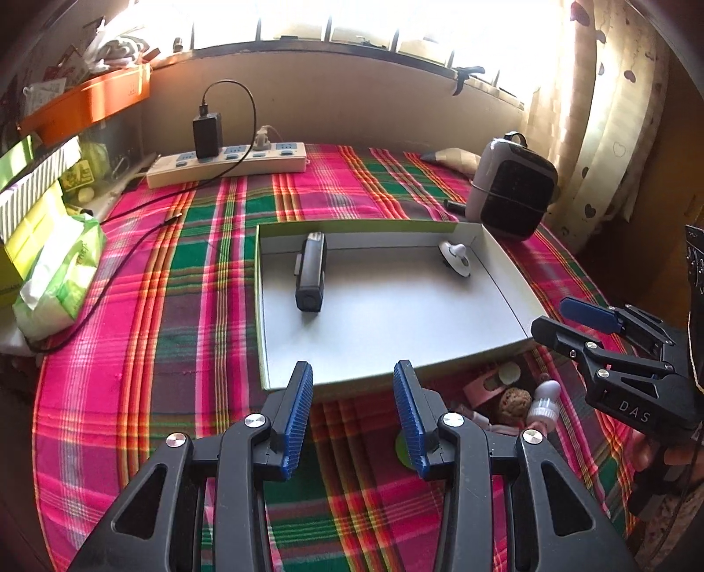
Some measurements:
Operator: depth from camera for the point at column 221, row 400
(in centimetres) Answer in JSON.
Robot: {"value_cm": 15.1}
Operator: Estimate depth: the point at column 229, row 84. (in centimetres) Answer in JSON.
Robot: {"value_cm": 36.0}
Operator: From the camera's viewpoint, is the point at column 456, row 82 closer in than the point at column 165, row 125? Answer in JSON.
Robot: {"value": false}
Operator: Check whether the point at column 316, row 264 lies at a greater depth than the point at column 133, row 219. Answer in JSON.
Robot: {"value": false}
